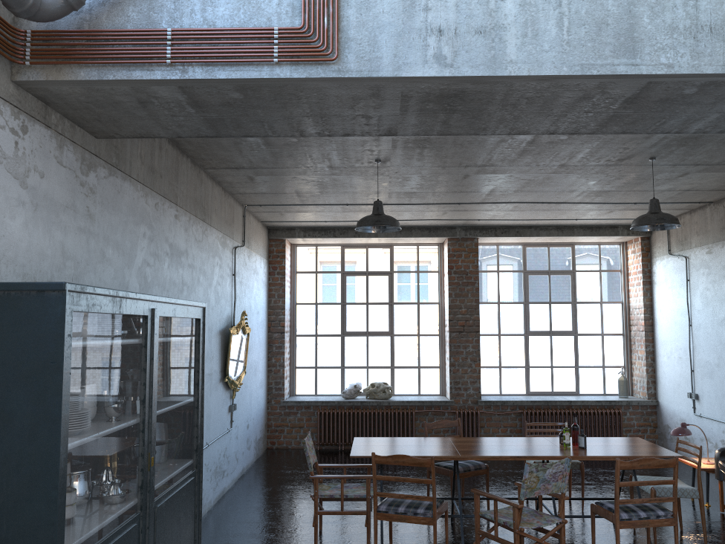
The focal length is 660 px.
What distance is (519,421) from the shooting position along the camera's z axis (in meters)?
11.5

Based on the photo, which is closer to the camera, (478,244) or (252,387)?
(252,387)

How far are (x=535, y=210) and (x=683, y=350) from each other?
3.27 metres

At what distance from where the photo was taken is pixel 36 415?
9.42 feet

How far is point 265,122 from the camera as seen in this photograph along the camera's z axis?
169 inches

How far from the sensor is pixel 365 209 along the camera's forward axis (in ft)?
32.9

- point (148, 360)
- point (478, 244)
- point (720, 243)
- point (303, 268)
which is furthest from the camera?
point (303, 268)

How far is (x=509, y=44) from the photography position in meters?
3.51

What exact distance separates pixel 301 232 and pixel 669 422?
704 cm

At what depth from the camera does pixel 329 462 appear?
1033 cm

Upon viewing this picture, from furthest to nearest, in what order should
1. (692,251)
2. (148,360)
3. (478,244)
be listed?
1. (478,244)
2. (692,251)
3. (148,360)

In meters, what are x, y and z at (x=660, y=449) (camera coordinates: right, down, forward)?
(2.93, 1.74, 6.47)

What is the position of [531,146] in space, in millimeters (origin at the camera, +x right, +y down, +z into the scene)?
(1695, -1255, 6585)

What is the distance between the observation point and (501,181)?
816 centimetres

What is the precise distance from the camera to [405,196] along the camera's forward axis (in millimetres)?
9069

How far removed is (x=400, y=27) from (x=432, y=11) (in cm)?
19

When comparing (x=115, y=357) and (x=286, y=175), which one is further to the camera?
(x=286, y=175)

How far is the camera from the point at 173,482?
14.9 feet

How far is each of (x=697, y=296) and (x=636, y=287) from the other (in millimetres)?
1975

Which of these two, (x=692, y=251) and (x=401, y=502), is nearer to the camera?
(x=401, y=502)

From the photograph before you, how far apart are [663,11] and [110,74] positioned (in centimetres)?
299

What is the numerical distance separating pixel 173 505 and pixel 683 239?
8.97 meters

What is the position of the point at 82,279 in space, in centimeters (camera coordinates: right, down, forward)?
(-187, 5, 442)
